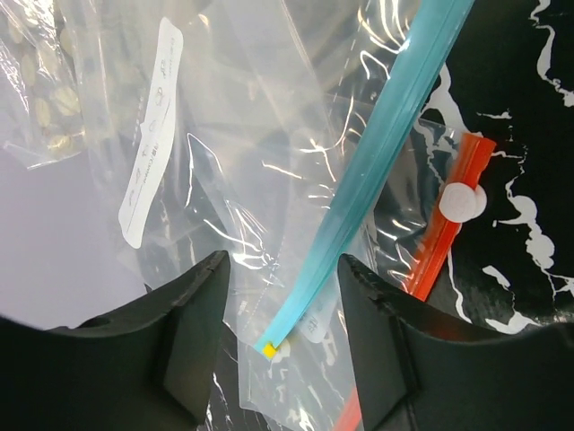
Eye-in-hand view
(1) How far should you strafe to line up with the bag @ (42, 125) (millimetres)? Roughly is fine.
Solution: The horizontal offset in the image from the tool tip to the bag @ (42, 125) is 256mm to the left.
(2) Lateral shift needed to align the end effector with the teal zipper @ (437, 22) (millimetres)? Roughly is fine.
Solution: The left-right offset of the teal zipper with respect to the end effector is 55mm to the right.
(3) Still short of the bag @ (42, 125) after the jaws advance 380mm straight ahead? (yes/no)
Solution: No.
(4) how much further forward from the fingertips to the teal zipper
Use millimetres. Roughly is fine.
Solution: Ignoring sideways offset, the teal zipper is ahead of the fingertips along the tool axis by 52mm.
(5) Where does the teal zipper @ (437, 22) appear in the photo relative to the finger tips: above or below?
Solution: The teal zipper @ (437, 22) appears above the finger tips in the photo.
